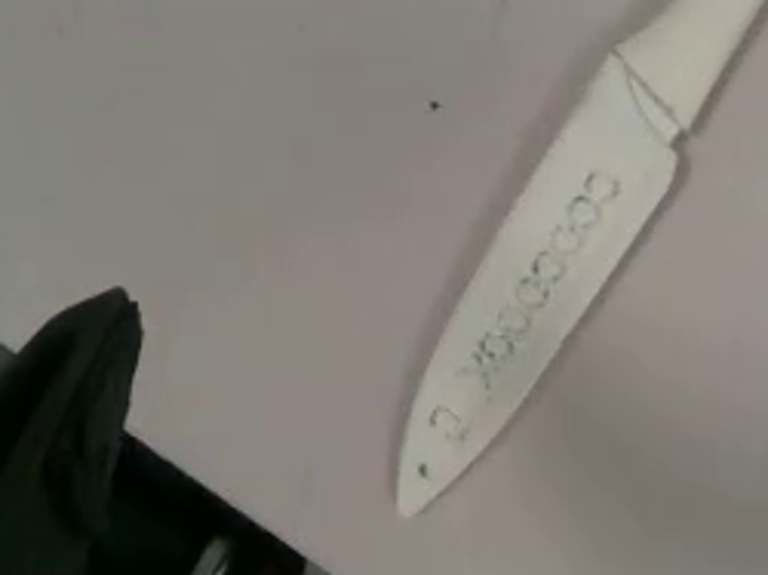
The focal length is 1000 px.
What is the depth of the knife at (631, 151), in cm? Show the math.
True size ≈ 2.7 cm
Edges: (572, 114), (674, 178)
Size in pixels = √((674 − 572)² + (178 − 114)²) = 120 px
Distance = focal length × true size ÷ size in pixels = 1000 × 2.7 ÷ 120 = 22.5 cm
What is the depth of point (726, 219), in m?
0.23
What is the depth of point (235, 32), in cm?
24.2
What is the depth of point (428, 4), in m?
0.24
